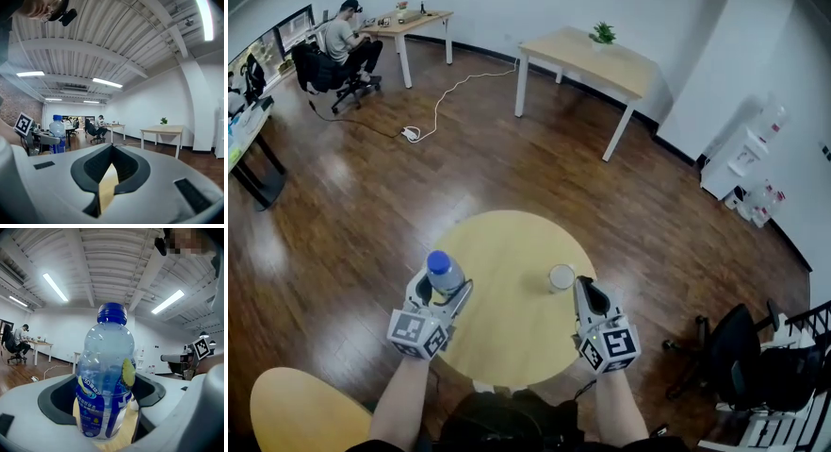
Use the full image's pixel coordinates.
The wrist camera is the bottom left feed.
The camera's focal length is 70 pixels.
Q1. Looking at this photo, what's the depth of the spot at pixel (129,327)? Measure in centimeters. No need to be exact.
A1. ~262 cm

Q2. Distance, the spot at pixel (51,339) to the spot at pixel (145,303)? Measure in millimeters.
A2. ~4437 mm

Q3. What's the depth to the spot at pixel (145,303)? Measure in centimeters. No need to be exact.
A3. ~241 cm

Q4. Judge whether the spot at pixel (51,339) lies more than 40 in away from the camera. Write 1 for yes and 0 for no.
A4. 1

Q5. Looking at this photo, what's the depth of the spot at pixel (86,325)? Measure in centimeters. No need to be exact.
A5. ~263 cm

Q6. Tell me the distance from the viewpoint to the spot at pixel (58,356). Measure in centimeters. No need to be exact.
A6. ~240 cm

